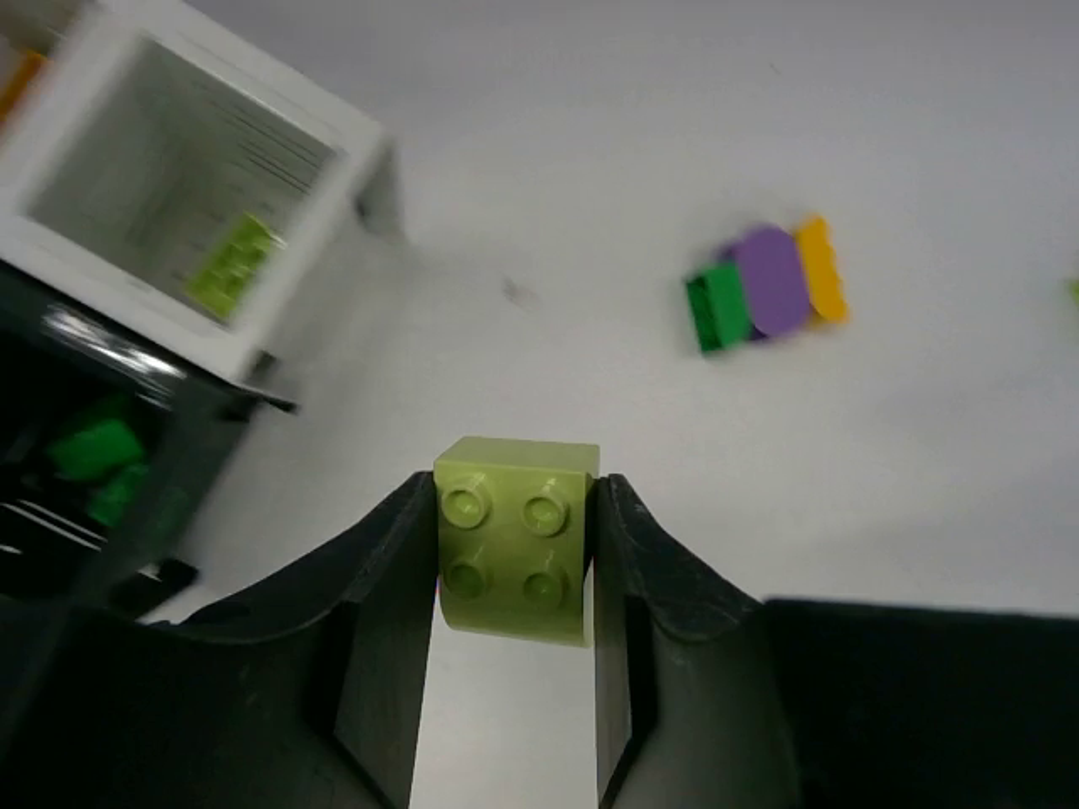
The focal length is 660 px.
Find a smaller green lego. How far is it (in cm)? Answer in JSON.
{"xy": [113, 489], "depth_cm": 29.2}
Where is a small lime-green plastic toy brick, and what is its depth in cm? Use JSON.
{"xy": [511, 496], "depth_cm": 13.0}
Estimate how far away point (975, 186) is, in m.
0.42
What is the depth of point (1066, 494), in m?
0.42
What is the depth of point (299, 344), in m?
0.35
